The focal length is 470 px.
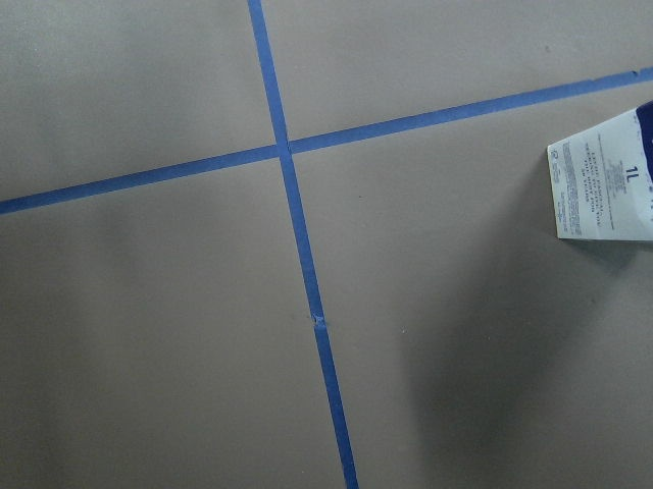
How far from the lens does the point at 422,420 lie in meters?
0.365

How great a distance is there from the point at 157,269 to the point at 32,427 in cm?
16.5

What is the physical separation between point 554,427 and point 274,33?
0.365 metres

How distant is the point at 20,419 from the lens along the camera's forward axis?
1.234ft

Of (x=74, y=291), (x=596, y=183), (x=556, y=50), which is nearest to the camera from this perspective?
(x=596, y=183)

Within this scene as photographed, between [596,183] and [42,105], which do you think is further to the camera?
[42,105]

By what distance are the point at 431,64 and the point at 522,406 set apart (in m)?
0.267

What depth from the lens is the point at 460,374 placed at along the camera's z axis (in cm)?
36.1

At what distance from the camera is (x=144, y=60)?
14.06 inches

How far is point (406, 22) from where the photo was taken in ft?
1.144

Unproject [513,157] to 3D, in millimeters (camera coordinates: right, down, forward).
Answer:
(138, -67, 351)

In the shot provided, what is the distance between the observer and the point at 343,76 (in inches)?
13.89

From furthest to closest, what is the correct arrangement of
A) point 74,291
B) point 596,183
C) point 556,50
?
point 74,291 → point 556,50 → point 596,183

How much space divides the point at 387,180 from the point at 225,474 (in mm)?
261

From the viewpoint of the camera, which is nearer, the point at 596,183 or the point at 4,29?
the point at 596,183

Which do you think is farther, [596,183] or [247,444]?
[247,444]

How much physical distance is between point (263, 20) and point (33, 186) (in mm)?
218

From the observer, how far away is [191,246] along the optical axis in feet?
1.193

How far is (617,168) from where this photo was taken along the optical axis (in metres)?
0.263

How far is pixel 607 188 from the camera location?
27.6 cm

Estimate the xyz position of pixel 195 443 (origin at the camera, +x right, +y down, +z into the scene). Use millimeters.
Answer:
(-103, 154, 372)

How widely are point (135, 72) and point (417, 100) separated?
213mm

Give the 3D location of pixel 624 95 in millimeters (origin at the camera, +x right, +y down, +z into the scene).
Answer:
(218, -112, 346)
